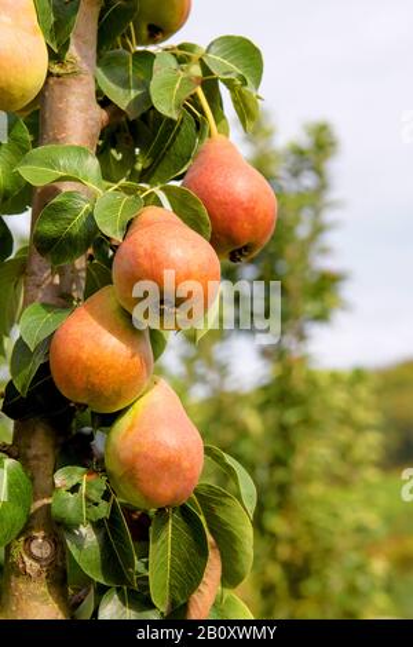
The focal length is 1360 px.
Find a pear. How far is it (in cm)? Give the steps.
Location: (154, 450)
Edge pixels: (150, 508), (159, 377)
Apparent span = sqrt((159 - 150)**2 + (508 - 377)**2) = 131 px
Real span ~ 8.4 cm
Distance from the camera = focal length * real span / apparent span = 1360 * 8.4 / 131 = 87.2 cm
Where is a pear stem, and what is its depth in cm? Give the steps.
Location: (208, 112)
Edge pixels: (200, 87), (215, 136)
Apparent span = sqrt((215 - 200)**2 + (136 - 87)**2) = 51 px
Real span ~ 3.8 cm
Distance from the camera = focal length * real span / apparent span = 1360 * 3.8 / 51 = 101.3 cm
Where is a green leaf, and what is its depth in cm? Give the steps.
Location: (227, 532)
Edge pixels: (211, 485), (242, 580)
Apparent span = sqrt((242 - 211)**2 + (580 - 485)**2) = 100 px
Real span ~ 7.0 cm
Distance from the camera = focal length * real span / apparent span = 1360 * 7.0 / 100 = 95.2 cm
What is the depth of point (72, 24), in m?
0.925
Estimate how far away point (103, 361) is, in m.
0.860
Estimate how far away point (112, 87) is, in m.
0.972
